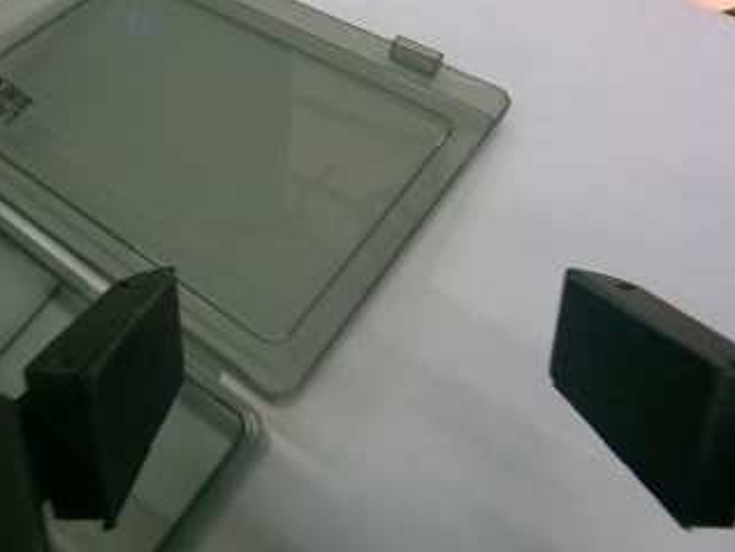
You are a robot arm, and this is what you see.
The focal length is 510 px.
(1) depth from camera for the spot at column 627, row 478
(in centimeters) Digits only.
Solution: 14.8
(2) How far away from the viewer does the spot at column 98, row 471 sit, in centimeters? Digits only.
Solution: 6.3
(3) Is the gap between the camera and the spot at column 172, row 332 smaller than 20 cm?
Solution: yes
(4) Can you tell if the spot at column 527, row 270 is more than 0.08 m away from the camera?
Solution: yes
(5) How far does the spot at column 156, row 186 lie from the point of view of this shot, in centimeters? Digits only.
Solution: 18.5
